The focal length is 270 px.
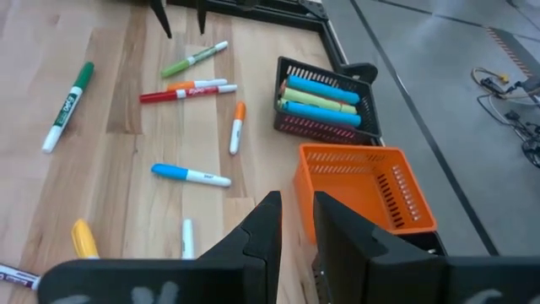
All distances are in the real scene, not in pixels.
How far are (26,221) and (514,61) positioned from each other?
169.56 inches

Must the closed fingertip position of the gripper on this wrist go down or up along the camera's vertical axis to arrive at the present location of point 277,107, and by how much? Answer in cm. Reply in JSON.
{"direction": "up", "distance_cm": 7.7}

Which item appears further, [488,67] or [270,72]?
[488,67]

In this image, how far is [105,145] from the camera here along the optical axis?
0.31 meters

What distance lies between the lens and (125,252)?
0.26 m

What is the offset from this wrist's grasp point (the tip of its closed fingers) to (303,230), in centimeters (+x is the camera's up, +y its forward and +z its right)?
(-7.3, 21.4, 2.8)

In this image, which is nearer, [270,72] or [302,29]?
[270,72]

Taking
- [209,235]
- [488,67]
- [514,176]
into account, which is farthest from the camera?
[488,67]

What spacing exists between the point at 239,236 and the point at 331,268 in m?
0.03

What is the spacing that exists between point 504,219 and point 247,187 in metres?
2.08

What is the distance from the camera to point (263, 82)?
17.44 inches

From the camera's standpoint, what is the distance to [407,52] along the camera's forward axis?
2529 millimetres

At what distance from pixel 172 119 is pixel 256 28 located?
0.28 m

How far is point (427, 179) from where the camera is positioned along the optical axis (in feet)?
5.56

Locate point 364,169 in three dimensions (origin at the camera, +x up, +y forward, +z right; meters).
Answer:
(-0.023, 0.381, 0.130)

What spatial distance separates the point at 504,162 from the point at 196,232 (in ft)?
8.34

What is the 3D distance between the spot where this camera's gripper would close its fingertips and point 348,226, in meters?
0.04

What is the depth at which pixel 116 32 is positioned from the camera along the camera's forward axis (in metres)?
0.41

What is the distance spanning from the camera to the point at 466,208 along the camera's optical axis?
1658 millimetres

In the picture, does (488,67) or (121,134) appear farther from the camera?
(488,67)

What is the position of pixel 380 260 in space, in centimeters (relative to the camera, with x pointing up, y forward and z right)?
(-2.2, 5.6, 2.3)

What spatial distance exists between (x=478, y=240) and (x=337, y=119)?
1.68 metres

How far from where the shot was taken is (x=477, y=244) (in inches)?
60.17

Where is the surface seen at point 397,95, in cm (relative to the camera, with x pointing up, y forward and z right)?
(44.2, 210.5, 98.2)

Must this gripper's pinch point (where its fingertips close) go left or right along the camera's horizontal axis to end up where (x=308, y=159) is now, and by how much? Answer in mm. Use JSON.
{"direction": "right", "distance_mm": 36}

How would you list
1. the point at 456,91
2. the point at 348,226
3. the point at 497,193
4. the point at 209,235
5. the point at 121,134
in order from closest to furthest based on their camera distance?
the point at 348,226, the point at 209,235, the point at 121,134, the point at 497,193, the point at 456,91

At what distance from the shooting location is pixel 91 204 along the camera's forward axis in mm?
271
